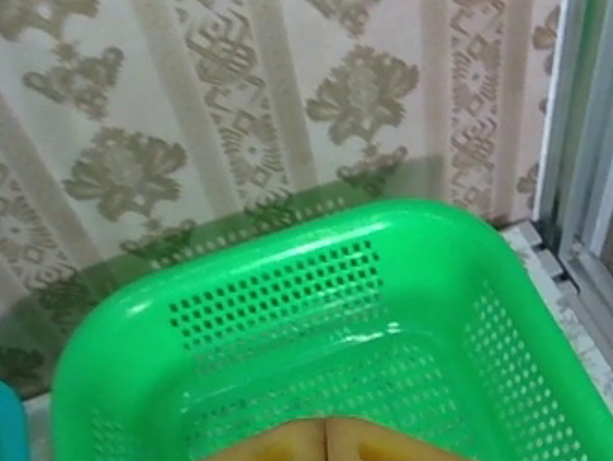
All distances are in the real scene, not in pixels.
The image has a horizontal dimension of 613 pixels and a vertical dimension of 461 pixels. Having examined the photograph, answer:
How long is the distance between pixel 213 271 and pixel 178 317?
0.038m

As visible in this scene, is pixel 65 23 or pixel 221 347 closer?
pixel 65 23

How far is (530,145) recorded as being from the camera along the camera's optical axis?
0.496 m

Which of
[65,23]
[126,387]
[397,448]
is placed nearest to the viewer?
[397,448]

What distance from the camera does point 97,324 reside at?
42.1cm

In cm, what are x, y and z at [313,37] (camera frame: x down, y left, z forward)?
(-10.0, -0.4, 37.1)

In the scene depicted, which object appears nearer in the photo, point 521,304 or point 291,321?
point 521,304

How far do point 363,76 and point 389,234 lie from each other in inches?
3.85

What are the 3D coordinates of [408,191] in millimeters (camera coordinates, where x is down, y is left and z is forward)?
(-27, -69, 491)

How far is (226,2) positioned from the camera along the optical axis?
0.341 metres

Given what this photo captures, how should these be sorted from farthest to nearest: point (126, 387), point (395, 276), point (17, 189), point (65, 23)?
point (395, 276) > point (126, 387) > point (17, 189) > point (65, 23)

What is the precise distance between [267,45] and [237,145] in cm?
6.8

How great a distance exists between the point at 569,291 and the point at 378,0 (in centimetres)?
27.1

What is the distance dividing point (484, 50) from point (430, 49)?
36mm

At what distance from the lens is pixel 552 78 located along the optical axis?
0.452 m

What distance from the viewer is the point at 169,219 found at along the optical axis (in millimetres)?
442

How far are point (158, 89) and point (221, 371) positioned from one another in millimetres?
199

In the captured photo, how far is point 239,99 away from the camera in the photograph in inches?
15.28

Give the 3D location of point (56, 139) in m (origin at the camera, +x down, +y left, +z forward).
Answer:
(-0.047, 0.129, 0.371)

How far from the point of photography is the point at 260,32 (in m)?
0.359

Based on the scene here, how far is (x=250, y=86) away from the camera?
0.384 metres

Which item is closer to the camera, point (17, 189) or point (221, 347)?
point (17, 189)

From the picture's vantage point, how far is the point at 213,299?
17.37 inches
